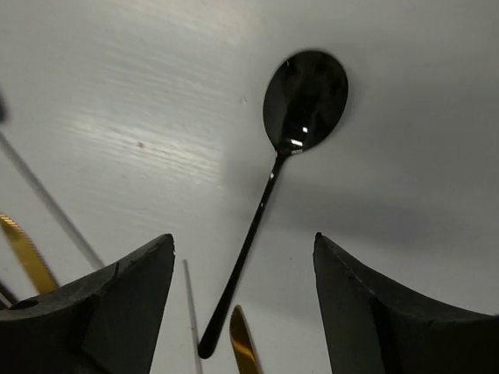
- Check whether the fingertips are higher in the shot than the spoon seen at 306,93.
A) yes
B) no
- B
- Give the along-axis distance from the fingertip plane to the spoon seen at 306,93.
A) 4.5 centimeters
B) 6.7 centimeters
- B
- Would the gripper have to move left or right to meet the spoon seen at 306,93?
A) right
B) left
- A
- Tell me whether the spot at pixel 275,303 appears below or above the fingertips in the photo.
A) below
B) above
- A
